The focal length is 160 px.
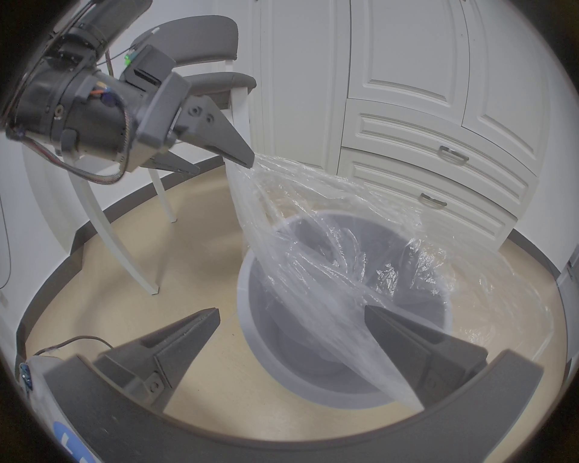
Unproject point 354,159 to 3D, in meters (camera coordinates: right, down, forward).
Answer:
(0.253, -0.282, 0.555)

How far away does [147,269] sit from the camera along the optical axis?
1.335ft

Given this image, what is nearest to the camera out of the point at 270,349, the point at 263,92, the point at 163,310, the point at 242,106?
the point at 270,349

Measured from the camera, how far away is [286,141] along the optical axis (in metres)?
0.67

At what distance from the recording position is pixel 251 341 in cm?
10.0

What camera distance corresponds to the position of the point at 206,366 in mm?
236

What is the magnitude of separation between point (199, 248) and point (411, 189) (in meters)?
0.80

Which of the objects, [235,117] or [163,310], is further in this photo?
[163,310]

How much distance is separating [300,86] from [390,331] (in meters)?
0.75

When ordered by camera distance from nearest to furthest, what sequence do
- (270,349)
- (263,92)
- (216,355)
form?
(270,349)
(216,355)
(263,92)

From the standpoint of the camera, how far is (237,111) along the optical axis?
0.20 metres

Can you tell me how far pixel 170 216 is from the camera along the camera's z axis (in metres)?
0.58

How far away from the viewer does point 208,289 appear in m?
0.38

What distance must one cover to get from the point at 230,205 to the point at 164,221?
1.094ft

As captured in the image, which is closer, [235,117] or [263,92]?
[235,117]

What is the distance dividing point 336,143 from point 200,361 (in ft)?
2.58

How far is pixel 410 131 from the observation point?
1.235ft

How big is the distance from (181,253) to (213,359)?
0.36 meters

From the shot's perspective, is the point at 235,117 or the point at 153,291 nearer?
the point at 235,117

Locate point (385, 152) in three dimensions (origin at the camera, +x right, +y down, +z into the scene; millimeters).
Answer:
(341, -281, 466)

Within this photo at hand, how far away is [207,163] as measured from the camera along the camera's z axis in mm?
1078

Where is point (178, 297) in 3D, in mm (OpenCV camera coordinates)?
(-303, 177, 350)

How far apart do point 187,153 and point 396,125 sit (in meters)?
1.22
